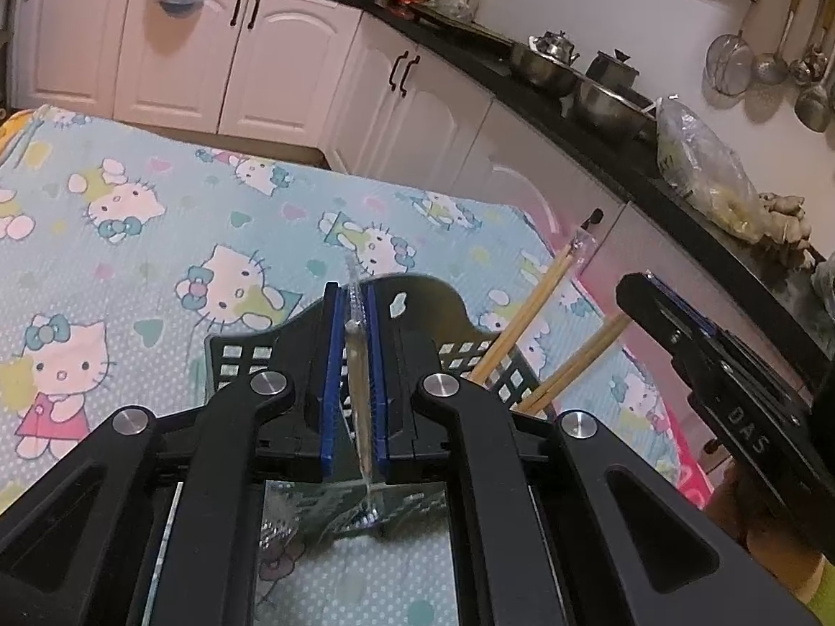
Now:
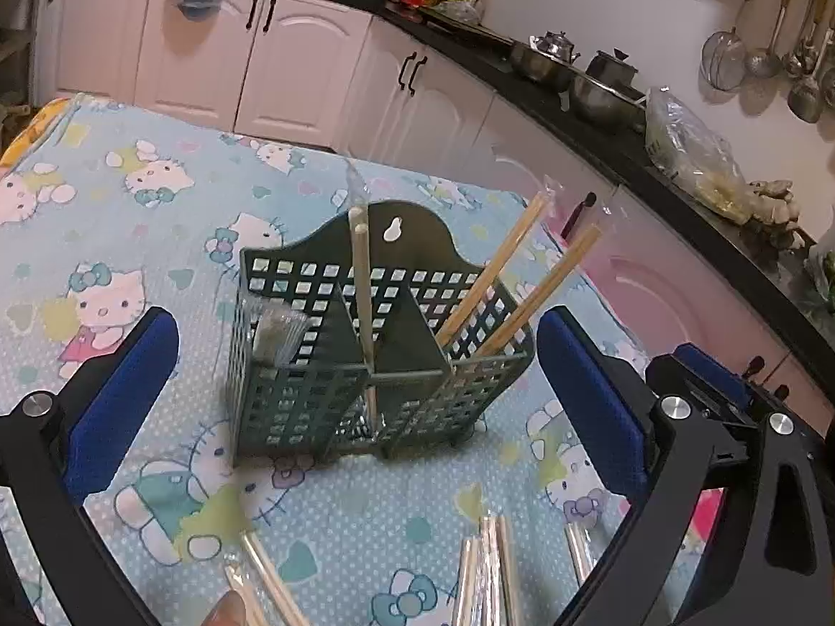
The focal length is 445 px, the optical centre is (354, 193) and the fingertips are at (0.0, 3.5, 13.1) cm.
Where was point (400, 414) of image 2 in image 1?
[403, 503]
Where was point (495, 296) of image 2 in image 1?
[511, 366]
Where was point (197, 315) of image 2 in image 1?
[167, 378]
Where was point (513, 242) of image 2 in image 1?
[535, 304]
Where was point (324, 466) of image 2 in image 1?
[316, 553]
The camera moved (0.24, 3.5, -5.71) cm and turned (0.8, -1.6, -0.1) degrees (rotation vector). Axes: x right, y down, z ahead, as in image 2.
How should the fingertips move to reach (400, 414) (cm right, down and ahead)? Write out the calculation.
Same point in image 1: (403, 503)
Lens distortion: too large to triangulate
Depth ≈ 25.2 cm
Right of the camera ≈ 2.9 cm
Down from the camera ≈ 13.8 cm
Offset = (right, down, depth) − fingertips = (2.9, 13.8, 25.2) − (0.0, 3.5, 13.1) = (2.9, 10.3, 12.1) cm
Between the fingers? no
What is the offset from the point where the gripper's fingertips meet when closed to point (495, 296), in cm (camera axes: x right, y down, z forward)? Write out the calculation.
Same point in image 1: (511, 366)
Lens distortion: too large to triangulate
Depth ≈ 28.8 cm
Right of the camera ≈ 9.6 cm
Down from the camera ≈ 7.1 cm
Offset = (right, down, depth) − fingertips = (9.6, 7.1, 28.8) − (0.0, 3.5, 13.1) = (9.6, 3.6, 15.7) cm
Between the fingers? no
